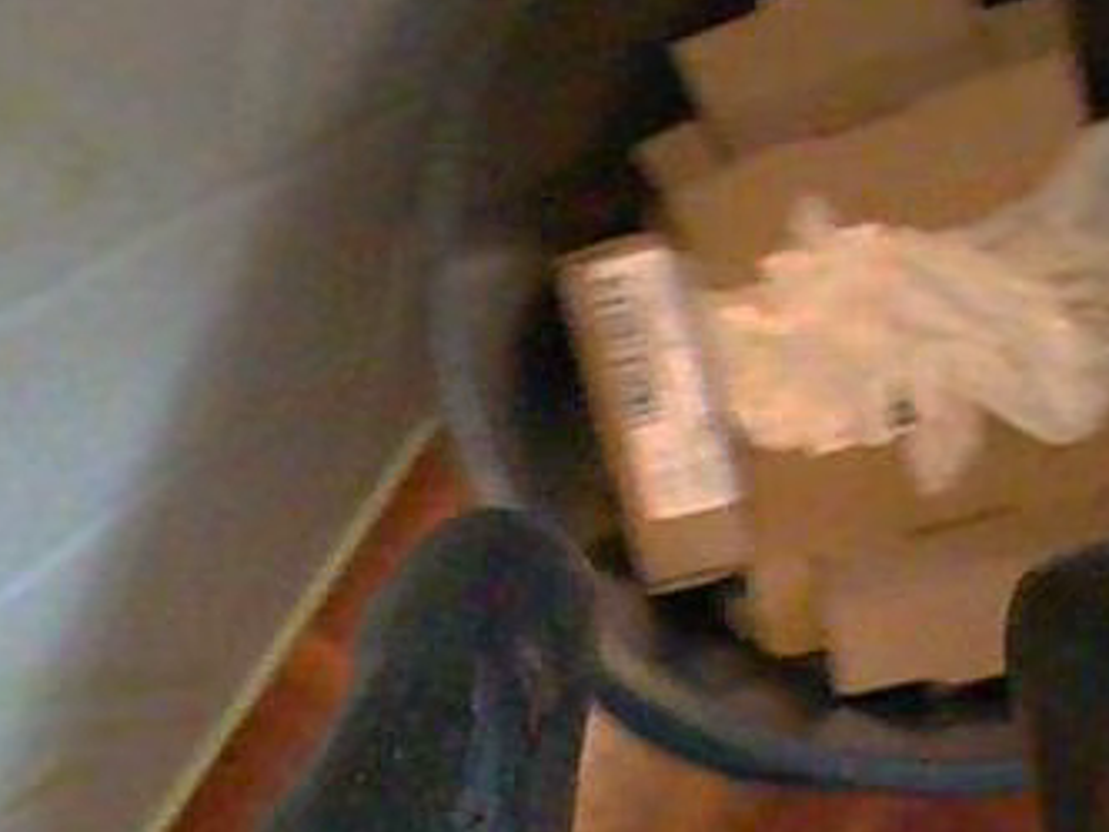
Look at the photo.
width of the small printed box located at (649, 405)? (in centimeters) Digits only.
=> 4.4
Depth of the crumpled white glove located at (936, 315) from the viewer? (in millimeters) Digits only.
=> 475
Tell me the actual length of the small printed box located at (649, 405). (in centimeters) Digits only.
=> 12.4
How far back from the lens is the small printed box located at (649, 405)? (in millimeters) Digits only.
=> 470
